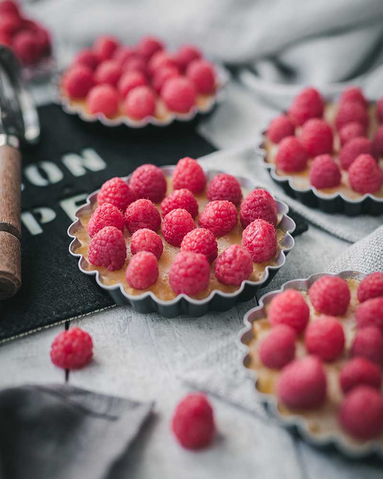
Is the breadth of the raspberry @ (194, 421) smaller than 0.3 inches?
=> nope
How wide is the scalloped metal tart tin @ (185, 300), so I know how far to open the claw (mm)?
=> 101 millimeters
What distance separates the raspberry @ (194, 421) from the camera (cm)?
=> 34.5 centimeters
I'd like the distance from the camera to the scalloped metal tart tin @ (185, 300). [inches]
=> 15.2 inches
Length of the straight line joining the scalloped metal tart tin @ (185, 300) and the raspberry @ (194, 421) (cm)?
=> 6.5 centimeters
